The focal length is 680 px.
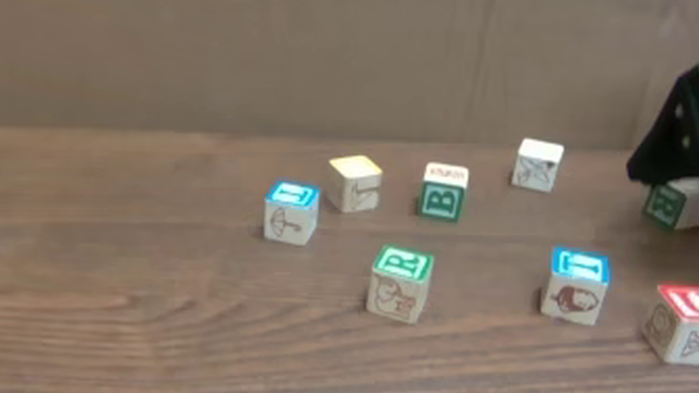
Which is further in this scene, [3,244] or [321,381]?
[3,244]

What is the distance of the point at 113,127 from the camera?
644 mm

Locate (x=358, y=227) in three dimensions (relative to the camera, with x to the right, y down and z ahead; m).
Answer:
(0.005, 0.022, 0.486)

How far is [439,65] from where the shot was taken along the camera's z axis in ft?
2.031

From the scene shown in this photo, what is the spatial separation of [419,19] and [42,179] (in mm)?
342

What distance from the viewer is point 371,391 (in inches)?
13.46

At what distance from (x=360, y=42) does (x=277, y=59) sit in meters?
0.075

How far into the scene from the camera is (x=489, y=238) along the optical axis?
0.491m

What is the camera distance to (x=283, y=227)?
457 millimetres

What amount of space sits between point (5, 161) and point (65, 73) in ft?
0.406

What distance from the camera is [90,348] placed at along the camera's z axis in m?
0.344

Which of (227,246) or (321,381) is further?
(227,246)

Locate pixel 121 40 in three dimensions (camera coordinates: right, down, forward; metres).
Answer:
(-0.210, -0.144, 0.603)

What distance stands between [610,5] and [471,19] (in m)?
0.112

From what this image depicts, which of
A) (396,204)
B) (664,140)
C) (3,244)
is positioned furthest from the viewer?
(396,204)

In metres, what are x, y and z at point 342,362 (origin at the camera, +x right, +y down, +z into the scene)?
(-0.005, 0.088, 0.358)

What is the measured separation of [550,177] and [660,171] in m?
0.100

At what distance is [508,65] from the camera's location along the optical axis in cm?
62.1

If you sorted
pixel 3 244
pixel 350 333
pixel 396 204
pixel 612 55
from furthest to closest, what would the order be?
1. pixel 612 55
2. pixel 396 204
3. pixel 3 244
4. pixel 350 333

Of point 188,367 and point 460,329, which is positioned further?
point 460,329

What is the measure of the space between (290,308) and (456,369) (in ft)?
0.324

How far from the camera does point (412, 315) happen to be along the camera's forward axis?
394 mm

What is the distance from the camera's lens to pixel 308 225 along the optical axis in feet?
1.496
